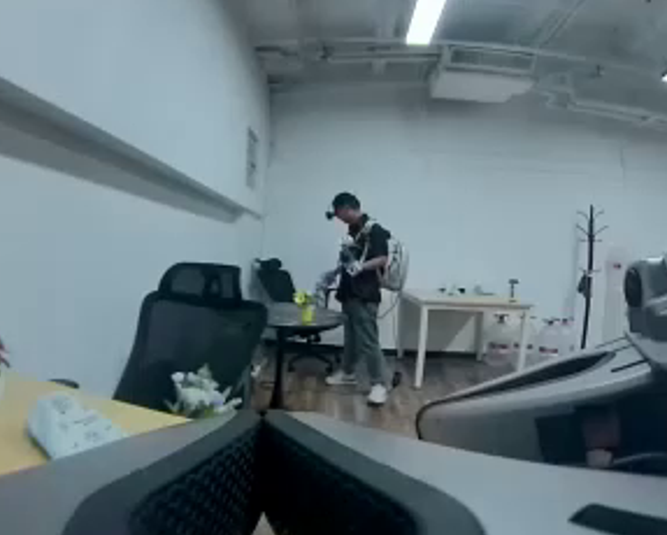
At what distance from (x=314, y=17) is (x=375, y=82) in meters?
1.209

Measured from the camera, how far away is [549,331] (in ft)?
11.866

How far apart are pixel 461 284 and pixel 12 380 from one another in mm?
3863

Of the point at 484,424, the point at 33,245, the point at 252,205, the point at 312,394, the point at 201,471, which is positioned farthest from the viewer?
the point at 252,205

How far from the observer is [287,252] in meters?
3.806

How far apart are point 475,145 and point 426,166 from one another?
0.626 meters

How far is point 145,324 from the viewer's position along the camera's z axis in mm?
1246

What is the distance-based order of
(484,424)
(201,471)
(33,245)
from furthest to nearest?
1. (33,245)
2. (484,424)
3. (201,471)

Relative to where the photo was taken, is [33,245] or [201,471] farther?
[33,245]

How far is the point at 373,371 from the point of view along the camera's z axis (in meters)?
2.809

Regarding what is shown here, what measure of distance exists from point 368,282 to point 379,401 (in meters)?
0.906

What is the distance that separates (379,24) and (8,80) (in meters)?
3.181

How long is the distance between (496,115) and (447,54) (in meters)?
1.101

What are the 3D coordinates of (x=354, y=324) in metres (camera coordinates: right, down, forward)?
(0.171, 0.453, 2.827)

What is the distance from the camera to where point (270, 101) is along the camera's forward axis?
3735 millimetres

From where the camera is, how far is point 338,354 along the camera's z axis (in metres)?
3.551

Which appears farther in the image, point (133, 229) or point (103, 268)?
point (133, 229)

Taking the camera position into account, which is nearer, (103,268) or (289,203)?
(103,268)

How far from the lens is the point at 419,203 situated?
380.1cm

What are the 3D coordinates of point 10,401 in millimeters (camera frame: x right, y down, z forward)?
(-653, 304, 523)

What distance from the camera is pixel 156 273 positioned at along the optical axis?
1758 millimetres

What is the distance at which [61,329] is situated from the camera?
1043 millimetres

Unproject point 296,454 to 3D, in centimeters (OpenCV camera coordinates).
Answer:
(-0.8, 5.1, 9.0)
